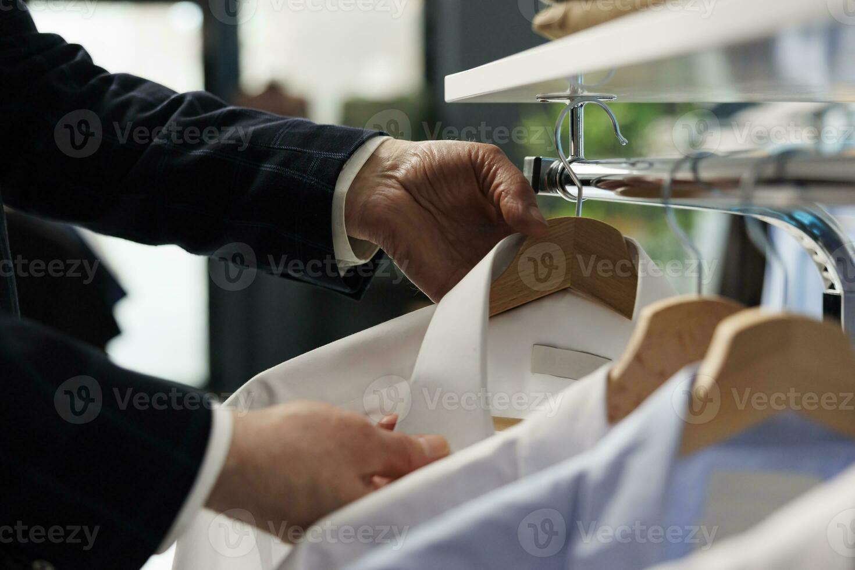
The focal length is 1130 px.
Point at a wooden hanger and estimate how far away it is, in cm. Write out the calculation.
Pixel: (569, 269)
Edges: (490, 315), (623, 238)
Apparent size = √((623 − 490)² + (315 − 238)²) = 154 px
Actual size ≈ 12.9 cm
Depth = focal length × actual size ÷ apparent size = 1130 × 12.9 ÷ 154 = 94.7 cm
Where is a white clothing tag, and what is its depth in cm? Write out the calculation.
Pixel: (564, 362)
Edges: (532, 359), (609, 362)
Apparent size = √((609 − 532)² + (362 − 359)²) = 77 px
Actual size ≈ 6.6 cm
Depth = focal length × actual size ÷ apparent size = 1130 × 6.6 ÷ 77 = 96.9 cm
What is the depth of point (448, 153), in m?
1.017
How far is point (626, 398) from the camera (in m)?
0.655
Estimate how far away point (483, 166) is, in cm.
99.7
